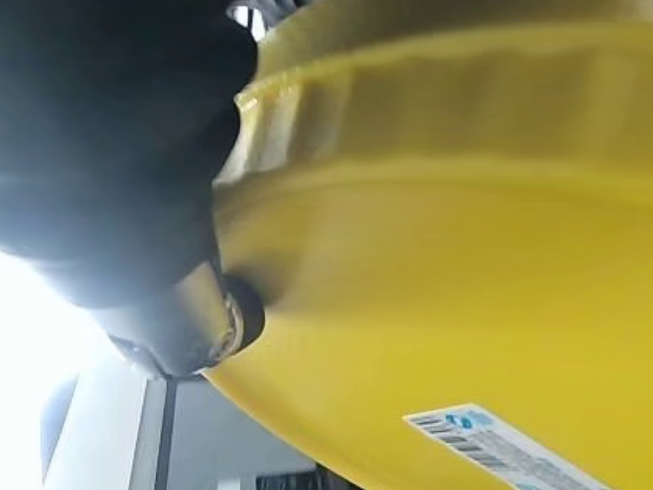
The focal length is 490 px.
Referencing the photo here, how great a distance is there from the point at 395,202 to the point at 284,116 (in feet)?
0.07

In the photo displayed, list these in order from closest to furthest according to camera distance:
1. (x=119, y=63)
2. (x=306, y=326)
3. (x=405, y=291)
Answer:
(x=119, y=63) < (x=405, y=291) < (x=306, y=326)

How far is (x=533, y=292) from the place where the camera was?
7.6 centimetres

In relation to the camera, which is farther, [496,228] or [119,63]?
[496,228]

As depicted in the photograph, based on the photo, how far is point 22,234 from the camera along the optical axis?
5.3 cm

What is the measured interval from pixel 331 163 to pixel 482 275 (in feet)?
0.10

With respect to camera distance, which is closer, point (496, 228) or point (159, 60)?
point (159, 60)

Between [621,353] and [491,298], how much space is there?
2.5cm

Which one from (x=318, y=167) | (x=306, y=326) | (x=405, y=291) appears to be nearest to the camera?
(x=318, y=167)

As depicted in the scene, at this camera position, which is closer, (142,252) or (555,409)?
(142,252)

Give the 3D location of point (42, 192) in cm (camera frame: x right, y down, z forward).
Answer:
(-2.8, -0.5, 5.1)

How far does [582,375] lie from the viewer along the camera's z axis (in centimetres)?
9.2

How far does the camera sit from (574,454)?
0.12 metres

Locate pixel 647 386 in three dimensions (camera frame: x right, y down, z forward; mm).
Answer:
(60, 26, 88)

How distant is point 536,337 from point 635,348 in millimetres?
15

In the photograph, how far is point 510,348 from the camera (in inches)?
3.65

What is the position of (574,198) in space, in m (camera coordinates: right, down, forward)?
(0.025, -0.005, 0.047)

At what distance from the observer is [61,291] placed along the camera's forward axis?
64 millimetres

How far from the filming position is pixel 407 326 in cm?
9.8

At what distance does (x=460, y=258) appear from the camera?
74mm

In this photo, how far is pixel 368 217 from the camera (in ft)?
0.23

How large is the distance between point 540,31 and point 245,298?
0.08m

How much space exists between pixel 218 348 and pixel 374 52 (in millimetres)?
59
